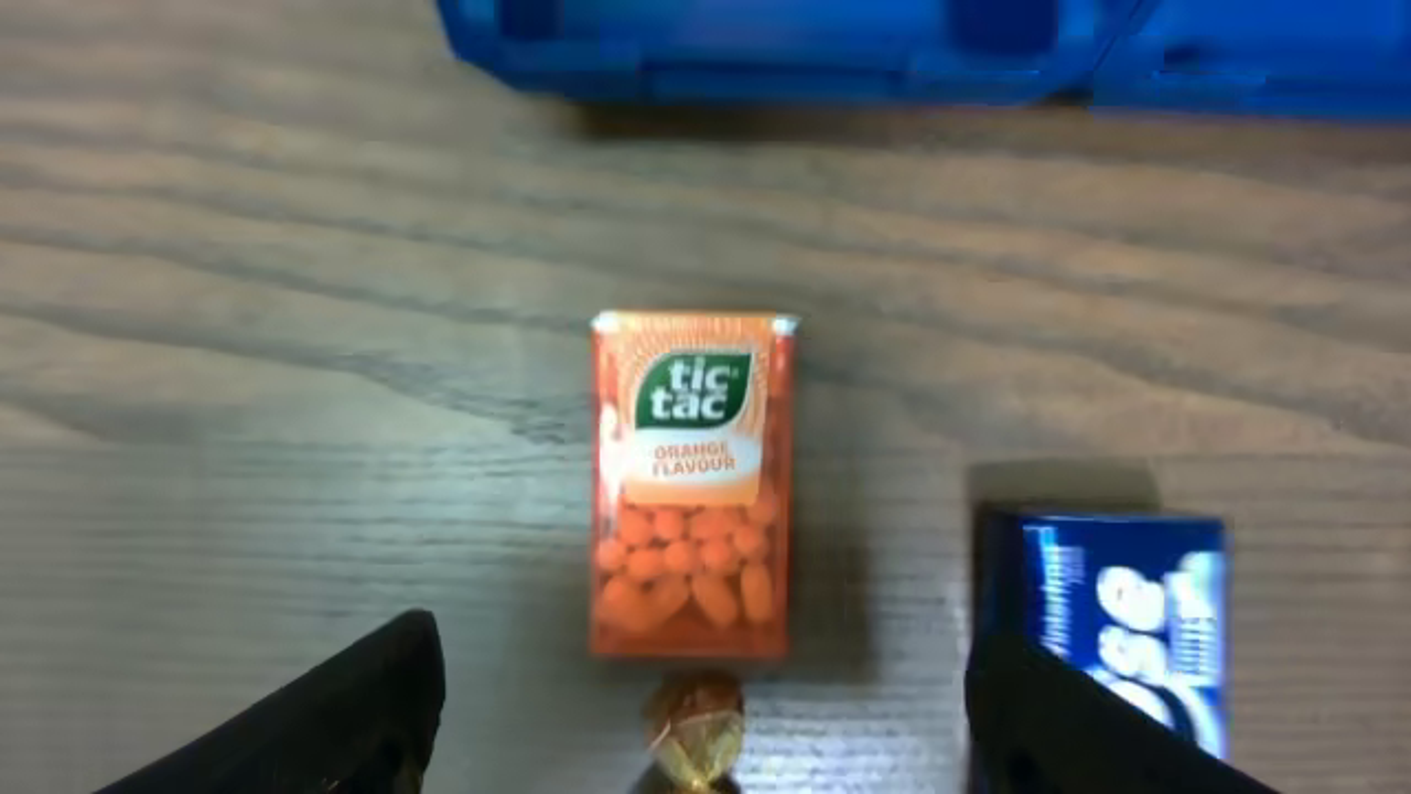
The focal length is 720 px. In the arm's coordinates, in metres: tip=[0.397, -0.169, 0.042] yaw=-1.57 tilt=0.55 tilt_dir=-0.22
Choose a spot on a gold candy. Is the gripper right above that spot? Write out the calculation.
Gold candy: at (695, 728)
Spot straight below the gripper: (678, 604)
Error right in the image ~ 0.004 m
Error up in the image ~ -0.025 m
Image right, in the arm's axes = (cos(yaw), sin(yaw)) = (cos(-1.57), sin(-1.57)) = (0.001, -1.000)
Image up, in the arm's axes = (-sin(yaw), cos(yaw)) = (1.000, 0.001)
Move = error right * image right + error up * image up = 0.004 * (0.001, -1.000) + (-0.025) * (1.000, 0.001) = (-0.025, -0.004) m
Goal = tip + move = (0.397, -0.169) + (-0.025, -0.004) = (0.372, -0.173) m
Length of the move = sqrt((-0.025)**2 + (-0.004)**2) = 0.025 m
Lined up (within 0.02 m)? 0.025 >= 0.02, so no
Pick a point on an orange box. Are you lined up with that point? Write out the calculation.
Orange box: at (688, 486)
Spot straight below the gripper: (678, 604)
Error right in the image ~ 0.001 m
Error up in the image ~ 0.022 m
Image right, in the arm's axes = (cos(yaw), sin(yaw)) = (cos(-1.57), sin(-1.57)) = (0.001, -1.000)
Image up, in the arm's axes = (-sin(yaw), cos(yaw)) = (1.000, 0.001)
Move = error right * image right + error up * image up = 0.001 * (0.001, -1.000) + 0.022 * (1.000, 0.001) = (0.022, -0.001) m
Goal = tip + move = (0.397, -0.169) + (0.022, -0.001) = (0.419, -0.170) m
Length of the move = sqrt(0.022**2 + (-0.001)**2) = 0.022 m
Lined up (within 0.02 m)? 0.022 >= 0.02, so no
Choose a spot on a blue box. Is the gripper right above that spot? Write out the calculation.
Blue box: at (1103, 629)
Spot straight below the gripper: (678, 604)
Error right in the image ~ 0.072 m
Error up in the image ~ -0.001 m
Image right, in the arm's axes = (cos(yaw), sin(yaw)) = (cos(-1.57), sin(-1.57)) = (0.001, -1.000)
Image up, in the arm's axes = (-sin(yaw), cos(yaw)) = (1.000, 0.001)
Move = error right * image right + error up * image up = 0.072 * (0.001, -1.000) + (-0.001) * (1.000, 0.001) = (-0.001, -0.072) m
Goal = tip + move = (0.397, -0.169) + (-0.001, -0.072) = (0.396, -0.241) m
Length of the move = sqrt((-0.001)**2 + (-0.072)**2) = 0.072 m
Lined up (within 0.02 m)? 0.072 >= 0.02, so no
